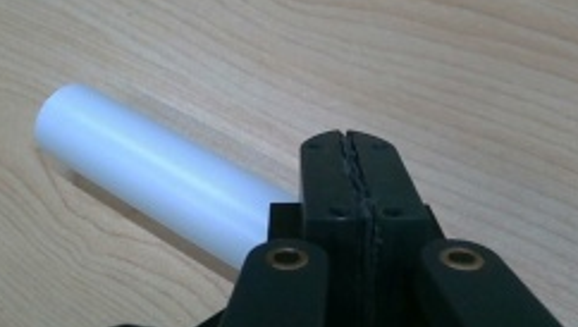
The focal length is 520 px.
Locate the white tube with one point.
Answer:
(146, 170)

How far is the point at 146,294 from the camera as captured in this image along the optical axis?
153mm

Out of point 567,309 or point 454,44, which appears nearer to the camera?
point 567,309

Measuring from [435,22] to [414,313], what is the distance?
127 millimetres

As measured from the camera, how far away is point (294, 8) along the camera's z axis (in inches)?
7.39

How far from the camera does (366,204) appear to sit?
0.268 ft

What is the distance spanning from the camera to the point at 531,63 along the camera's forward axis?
16.6 centimetres

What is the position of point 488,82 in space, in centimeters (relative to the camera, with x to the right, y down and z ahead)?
(6.5, -2.6, 16.6)

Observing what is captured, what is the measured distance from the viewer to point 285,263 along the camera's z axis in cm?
7.4

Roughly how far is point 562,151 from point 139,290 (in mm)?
132

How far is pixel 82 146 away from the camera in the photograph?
0.158 m

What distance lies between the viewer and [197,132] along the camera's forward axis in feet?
0.565

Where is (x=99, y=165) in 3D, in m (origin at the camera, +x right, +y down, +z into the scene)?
(-0.056, 0.001, 0.156)

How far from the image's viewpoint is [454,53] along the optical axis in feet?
0.563

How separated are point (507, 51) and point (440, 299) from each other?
13.0 centimetres

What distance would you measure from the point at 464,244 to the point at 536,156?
0.095m

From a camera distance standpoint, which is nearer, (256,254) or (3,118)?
(256,254)

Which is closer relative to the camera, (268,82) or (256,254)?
(256,254)
